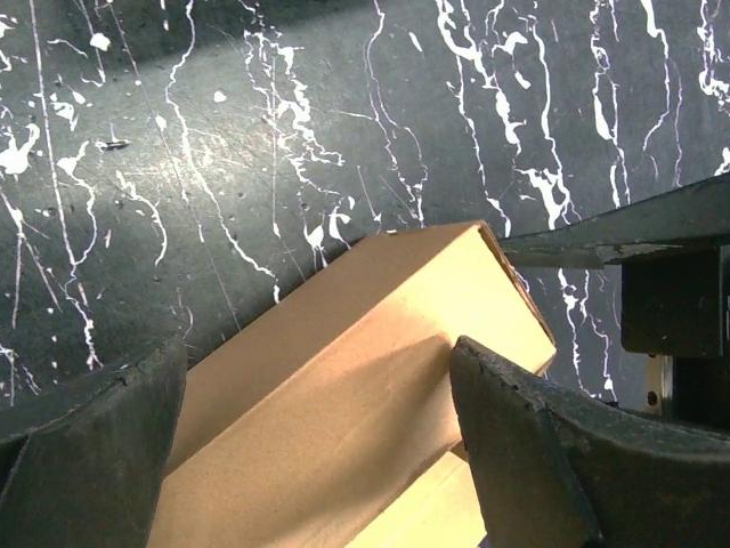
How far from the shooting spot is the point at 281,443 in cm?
13.6

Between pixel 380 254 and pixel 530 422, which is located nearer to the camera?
pixel 530 422

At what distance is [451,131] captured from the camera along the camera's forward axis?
0.850 feet

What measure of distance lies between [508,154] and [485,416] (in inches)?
7.65

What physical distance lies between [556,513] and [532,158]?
23.6 cm

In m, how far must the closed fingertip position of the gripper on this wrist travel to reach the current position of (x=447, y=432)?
0.050

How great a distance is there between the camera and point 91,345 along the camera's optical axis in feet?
0.627

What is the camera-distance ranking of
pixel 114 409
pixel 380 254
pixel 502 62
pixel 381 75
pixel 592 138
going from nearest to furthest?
pixel 114 409
pixel 380 254
pixel 381 75
pixel 502 62
pixel 592 138

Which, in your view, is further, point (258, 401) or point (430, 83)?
point (430, 83)

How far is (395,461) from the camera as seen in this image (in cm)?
14.7

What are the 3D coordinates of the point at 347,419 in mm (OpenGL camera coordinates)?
(-5, -42, -142)

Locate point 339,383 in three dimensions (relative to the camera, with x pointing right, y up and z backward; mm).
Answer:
(-8, -31, -142)

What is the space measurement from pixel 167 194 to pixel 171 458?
0.110 metres

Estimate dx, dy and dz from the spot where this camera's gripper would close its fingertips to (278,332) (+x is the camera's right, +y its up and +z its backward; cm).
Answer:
(-1.7, -0.3, -3.3)

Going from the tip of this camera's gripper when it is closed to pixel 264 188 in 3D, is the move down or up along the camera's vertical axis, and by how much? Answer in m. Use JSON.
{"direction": "up", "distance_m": 0.057}

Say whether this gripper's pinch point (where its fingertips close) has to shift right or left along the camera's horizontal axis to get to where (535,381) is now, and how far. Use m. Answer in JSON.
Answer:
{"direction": "right", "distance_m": 0.049}

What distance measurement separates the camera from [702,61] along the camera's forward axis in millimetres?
341

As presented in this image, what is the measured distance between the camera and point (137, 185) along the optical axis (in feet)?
0.634

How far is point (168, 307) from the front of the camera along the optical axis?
20.4 cm

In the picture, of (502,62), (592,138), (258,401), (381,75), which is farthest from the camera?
(592,138)

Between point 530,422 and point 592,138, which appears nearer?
point 530,422

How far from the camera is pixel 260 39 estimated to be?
21.0 cm

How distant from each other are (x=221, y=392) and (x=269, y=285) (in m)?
0.072

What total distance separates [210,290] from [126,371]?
0.113 meters

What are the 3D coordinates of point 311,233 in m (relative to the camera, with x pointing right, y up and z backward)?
(-0.025, 0.019, -0.230)

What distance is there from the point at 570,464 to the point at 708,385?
13.7cm

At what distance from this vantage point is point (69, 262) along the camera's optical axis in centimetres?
18.5
